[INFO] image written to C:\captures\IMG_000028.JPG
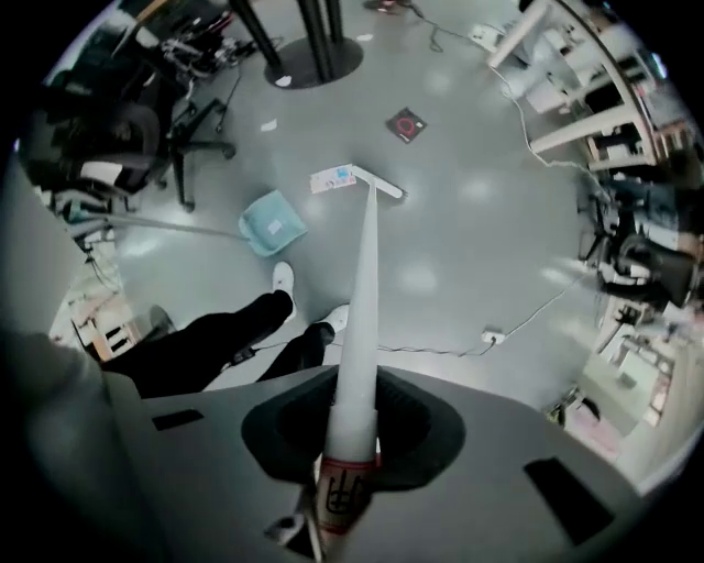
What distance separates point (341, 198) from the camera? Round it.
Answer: Around 70 centimeters.
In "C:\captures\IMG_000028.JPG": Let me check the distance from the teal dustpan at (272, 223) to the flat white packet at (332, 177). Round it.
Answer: Looks like 35 centimeters.
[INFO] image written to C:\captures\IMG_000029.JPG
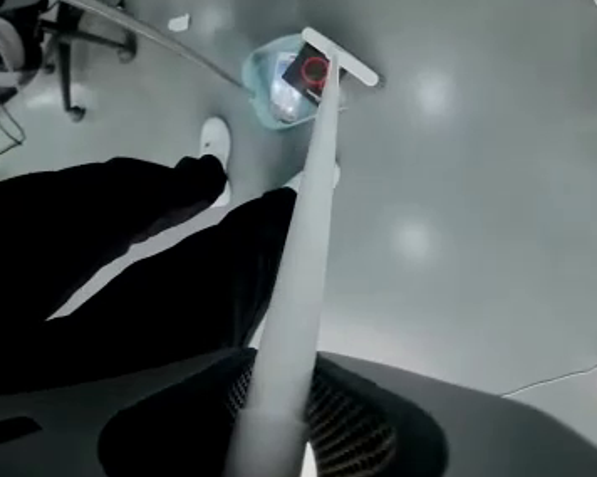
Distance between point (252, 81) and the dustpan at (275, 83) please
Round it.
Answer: It's about 7 centimeters.
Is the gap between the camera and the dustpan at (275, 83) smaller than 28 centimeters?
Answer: no
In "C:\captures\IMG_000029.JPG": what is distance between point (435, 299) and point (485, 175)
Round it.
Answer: My estimate is 43 centimeters.
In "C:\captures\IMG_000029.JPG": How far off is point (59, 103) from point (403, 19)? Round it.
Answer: Roughly 153 centimeters in a straight line.
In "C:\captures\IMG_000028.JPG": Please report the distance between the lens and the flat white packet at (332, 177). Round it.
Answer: The flat white packet at (332, 177) sits about 68 centimeters away.
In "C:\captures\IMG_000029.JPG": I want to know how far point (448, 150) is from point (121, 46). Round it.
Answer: roughly 115 centimeters
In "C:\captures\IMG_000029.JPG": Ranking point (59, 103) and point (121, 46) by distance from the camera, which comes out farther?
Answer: It's point (59, 103).
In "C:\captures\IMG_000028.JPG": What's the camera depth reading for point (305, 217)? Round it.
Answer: Estimated at 72 centimeters.
